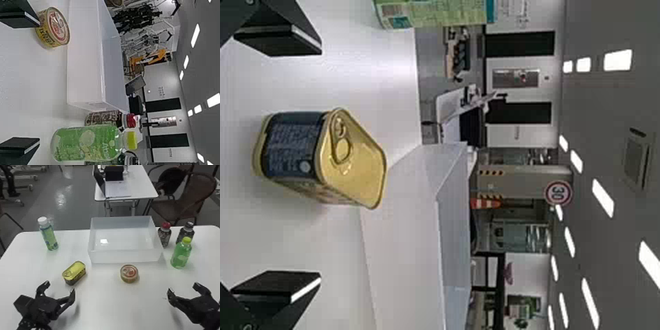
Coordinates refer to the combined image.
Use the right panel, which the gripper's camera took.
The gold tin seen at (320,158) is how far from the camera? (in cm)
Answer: 19.2cm
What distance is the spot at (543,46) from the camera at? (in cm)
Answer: 850.1cm
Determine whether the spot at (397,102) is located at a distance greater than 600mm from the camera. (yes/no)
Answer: No
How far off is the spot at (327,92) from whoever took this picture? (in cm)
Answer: 27.8cm
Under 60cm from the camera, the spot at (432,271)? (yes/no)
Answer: Yes
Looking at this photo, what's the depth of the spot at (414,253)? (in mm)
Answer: 330mm
